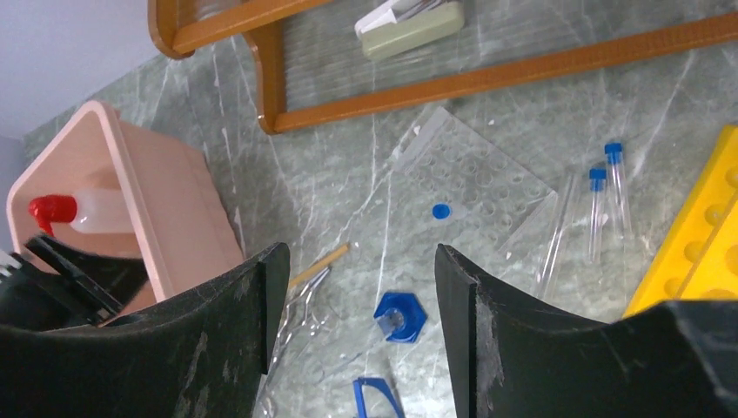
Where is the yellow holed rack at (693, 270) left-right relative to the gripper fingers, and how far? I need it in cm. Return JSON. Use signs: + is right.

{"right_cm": 20.2}

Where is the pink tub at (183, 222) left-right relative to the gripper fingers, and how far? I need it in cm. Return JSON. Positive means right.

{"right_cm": -20.5}

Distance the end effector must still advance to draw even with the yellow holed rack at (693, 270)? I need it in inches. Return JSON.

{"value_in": 1.5}

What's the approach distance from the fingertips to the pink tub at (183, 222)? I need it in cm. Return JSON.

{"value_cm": 16.9}

